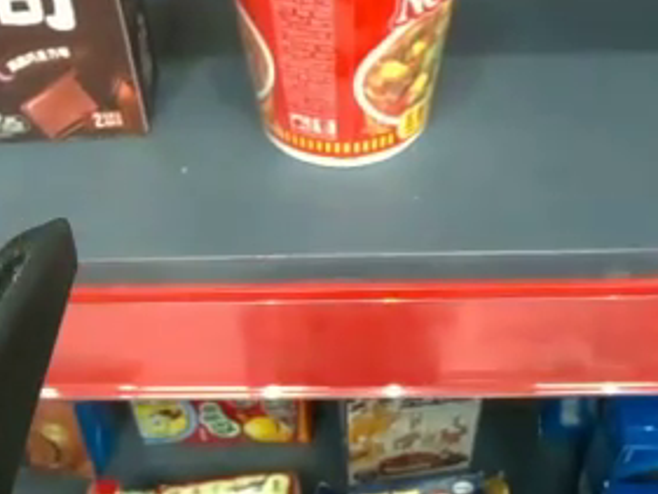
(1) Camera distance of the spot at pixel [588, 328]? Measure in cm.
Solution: Estimated at 24.9 centimeters.
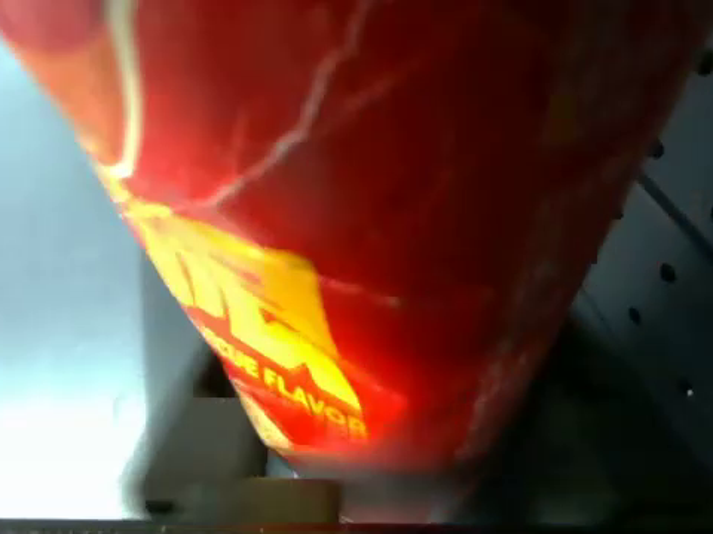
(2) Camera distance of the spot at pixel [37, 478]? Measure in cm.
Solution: Estimated at 18.4 centimeters.
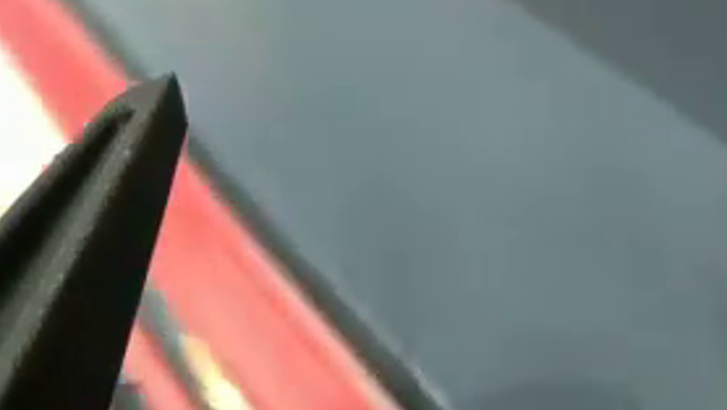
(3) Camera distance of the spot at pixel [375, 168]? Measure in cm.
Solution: Estimated at 27.2 centimeters.
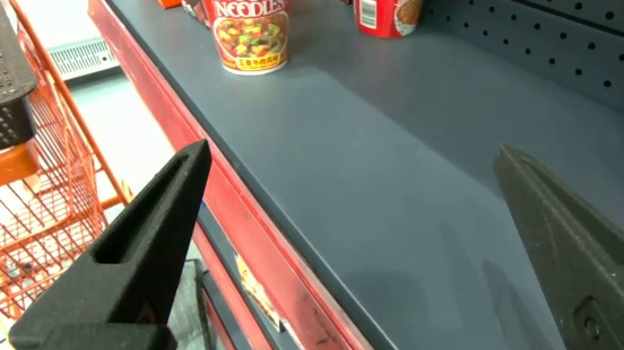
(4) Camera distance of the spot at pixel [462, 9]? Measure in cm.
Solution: Estimated at 40.0 centimeters.
